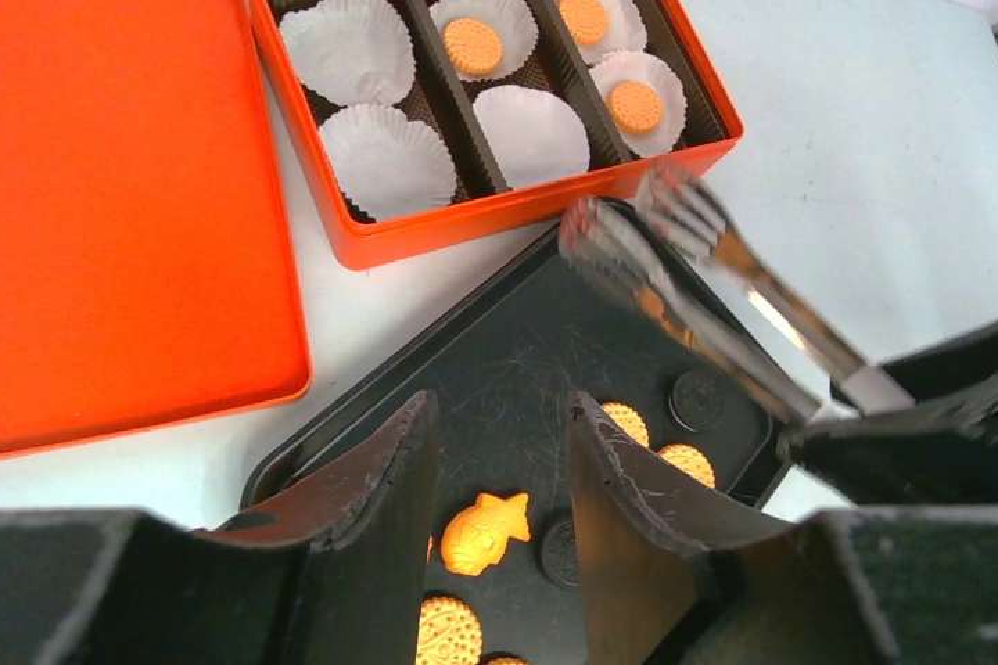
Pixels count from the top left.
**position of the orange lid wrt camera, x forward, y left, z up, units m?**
(0.332, 0.223, 0.007)

